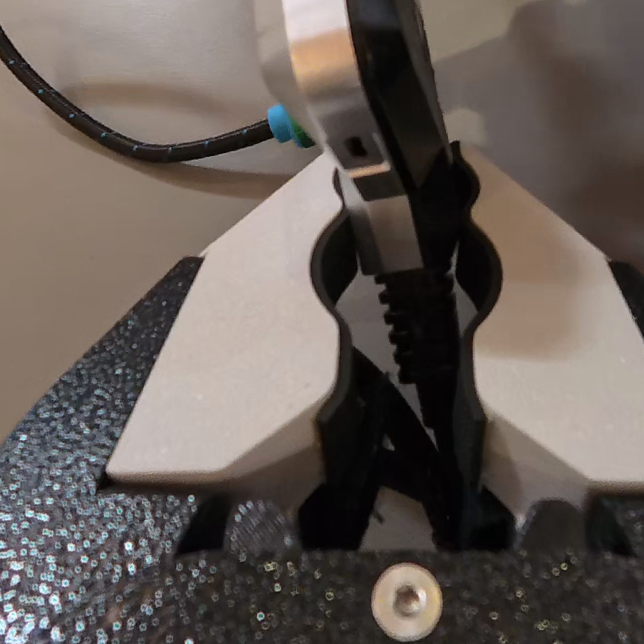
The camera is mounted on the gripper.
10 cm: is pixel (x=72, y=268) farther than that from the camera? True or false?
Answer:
true
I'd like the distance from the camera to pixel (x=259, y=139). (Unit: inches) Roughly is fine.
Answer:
Approximately 7 in.
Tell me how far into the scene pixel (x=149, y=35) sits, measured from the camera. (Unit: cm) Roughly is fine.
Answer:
It's roughly 21 cm from the lens.
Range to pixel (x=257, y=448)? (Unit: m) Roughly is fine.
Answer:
Its depth is about 0.07 m.
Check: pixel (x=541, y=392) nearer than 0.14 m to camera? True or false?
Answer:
true
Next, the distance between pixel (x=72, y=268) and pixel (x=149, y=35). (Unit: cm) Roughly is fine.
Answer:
Best guess: 9 cm.
